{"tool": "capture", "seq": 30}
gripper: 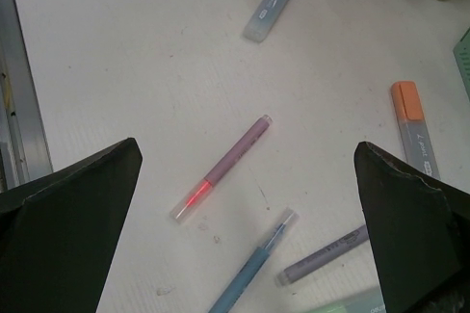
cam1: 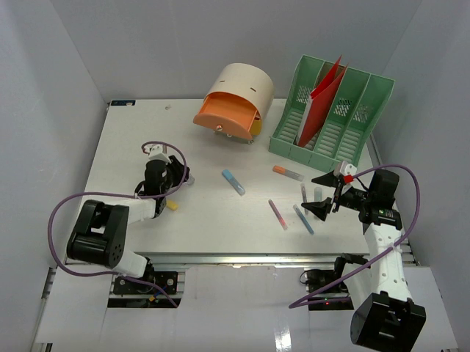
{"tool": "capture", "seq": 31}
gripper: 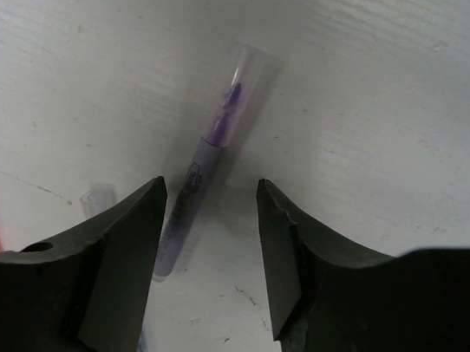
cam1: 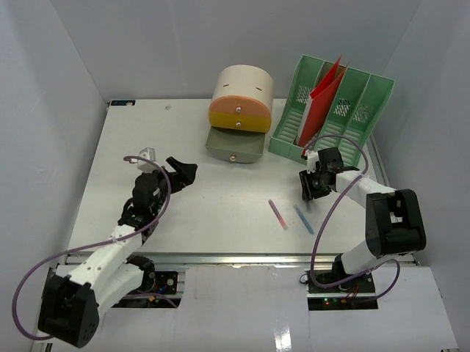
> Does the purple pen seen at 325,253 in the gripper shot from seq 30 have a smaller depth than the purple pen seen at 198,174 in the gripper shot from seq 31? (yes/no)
no
